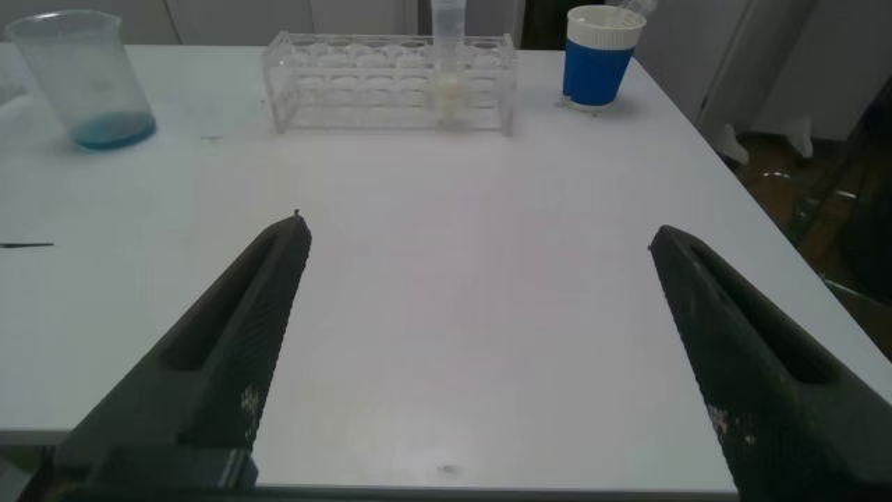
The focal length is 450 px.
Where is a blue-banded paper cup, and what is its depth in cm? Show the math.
Location: (602, 43)
Edges: (565, 45), (625, 69)
Size in pixels = sqrt((625 - 565)^2 + (69 - 45)^2) = 65 px
Actual size: about 6.6 cm
Distance from the camera = focal length * actual size / size in pixels = 450 * 6.6 / 65 = 45.7 cm
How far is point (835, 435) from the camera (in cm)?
6.5
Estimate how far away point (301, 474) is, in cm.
21.3
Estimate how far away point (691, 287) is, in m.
0.100
